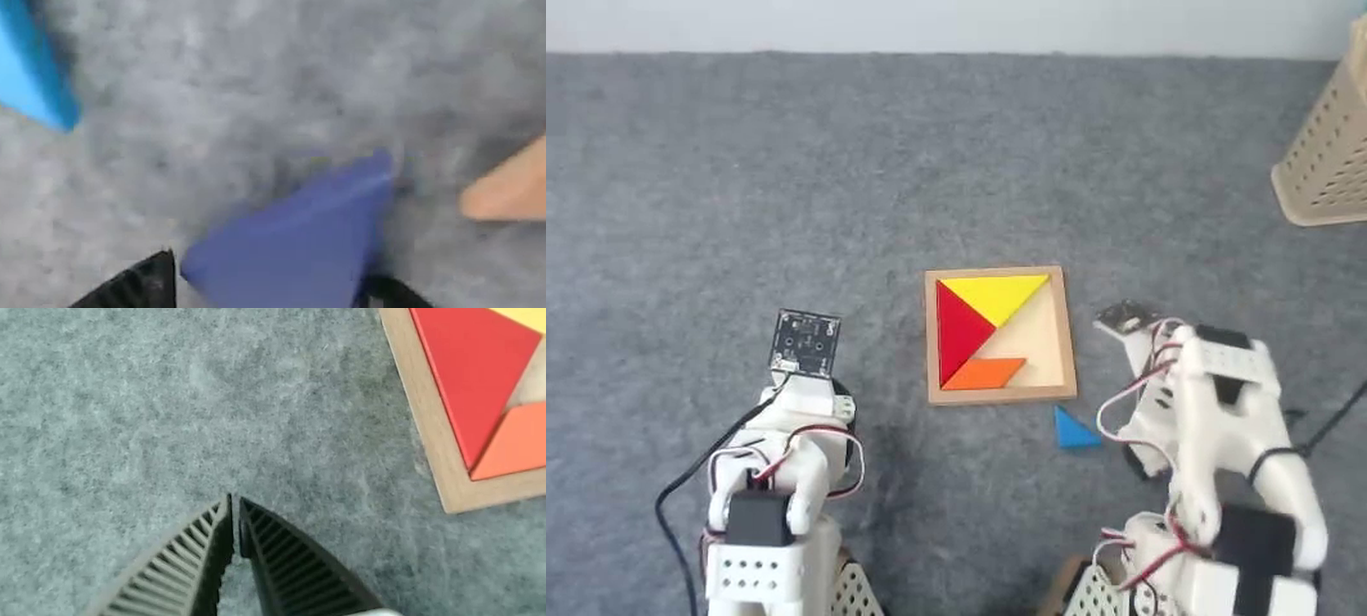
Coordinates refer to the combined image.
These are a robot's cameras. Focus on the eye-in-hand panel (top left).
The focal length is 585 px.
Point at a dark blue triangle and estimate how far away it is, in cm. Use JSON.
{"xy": [298, 257], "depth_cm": 11.4}
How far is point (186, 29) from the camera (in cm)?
9.6
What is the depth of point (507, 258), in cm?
11.1
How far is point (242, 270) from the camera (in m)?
0.12
